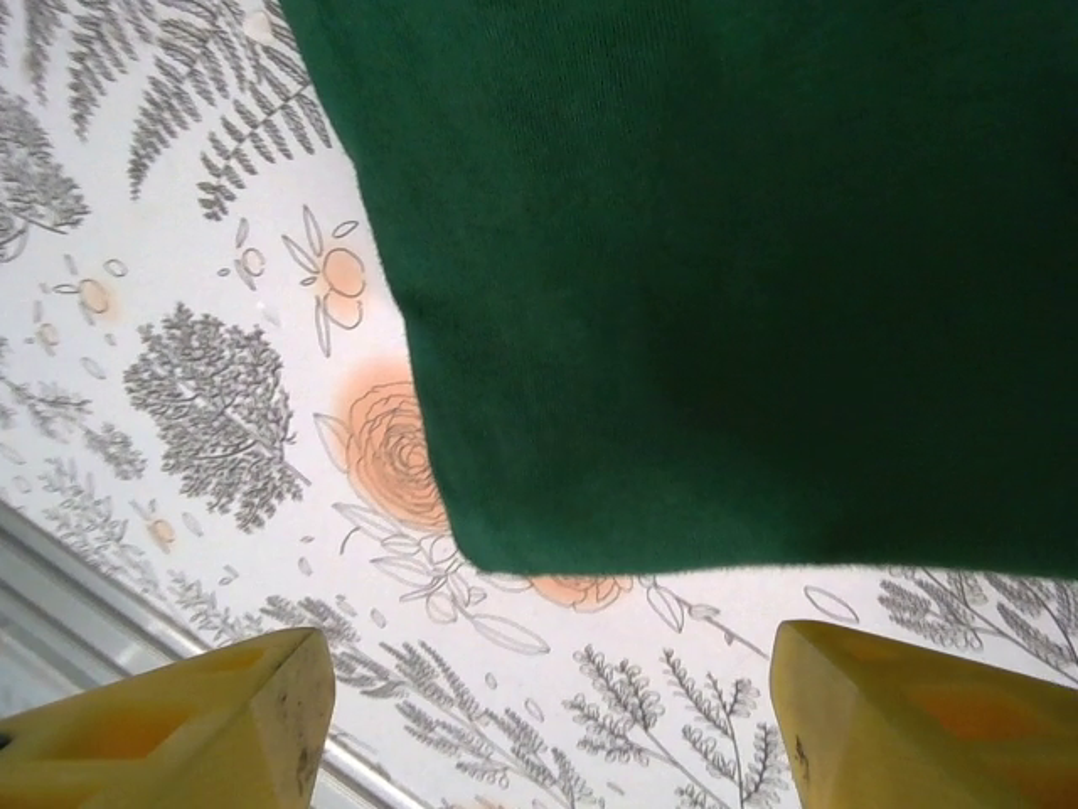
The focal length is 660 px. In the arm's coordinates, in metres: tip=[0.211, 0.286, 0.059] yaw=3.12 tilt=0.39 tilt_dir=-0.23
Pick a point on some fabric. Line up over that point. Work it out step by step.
Fabric: pixel (731, 260)
Spot straight below the gripper: (607, 551)
Error right in the picture ≈ 0.017 m
Error up in the picture ≈ 0.051 m
Picture right, in the arm's axes = (cos(yaw), sin(yaw)) = (cos(3.12), sin(3.12)) = (-1.000, 0.022)
Picture up, in the arm's axes = (-sin(yaw), cos(yaw)) = (-0.022, -1.000)
Move = error right × picture right + error up × picture up = 0.017 × (-1.000, 0.022) + 0.051 × (-0.022, -1.000) = (-0.018, -0.051) m
New position = tip + move = (0.211, 0.286) + (-0.018, -0.051) = (0.193, 0.235) m
Length of the move = √((-0.018)² + (-0.051)²) = 0.054 m
Lined up before the move (within 0.02 m)? 0.054 ≥ 0.02, so no
